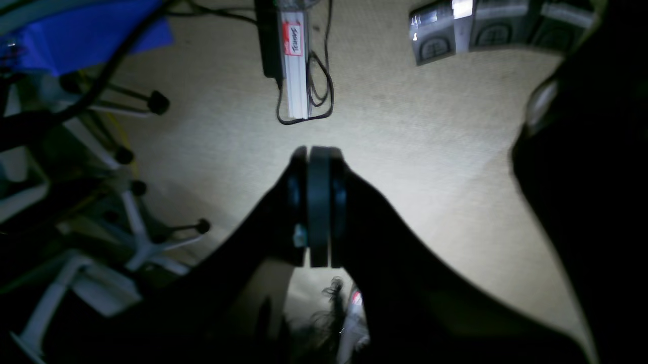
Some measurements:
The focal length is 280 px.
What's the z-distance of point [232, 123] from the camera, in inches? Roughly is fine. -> 39 in
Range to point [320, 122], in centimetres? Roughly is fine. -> 88 cm
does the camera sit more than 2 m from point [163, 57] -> No
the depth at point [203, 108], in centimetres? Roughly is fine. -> 98 cm
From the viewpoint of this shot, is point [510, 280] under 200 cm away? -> Yes
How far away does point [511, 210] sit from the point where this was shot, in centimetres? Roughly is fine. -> 89 cm
